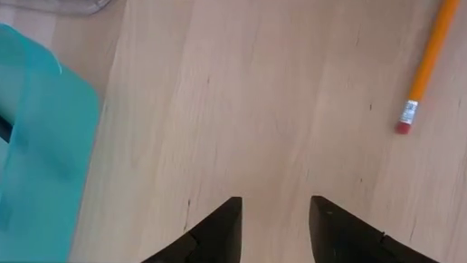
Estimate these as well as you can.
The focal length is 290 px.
<question>Seen through the back of a slide of this image, which side holds the teal bin at (32, 168), left or right?
(a) left (b) right</question>
<answer>b</answer>
<question>A puck slides from the teal bin at (32, 168) horizontally toward the right border of the image. Will it go over the image's central vertical line?
(a) no (b) yes</question>
<answer>b</answer>
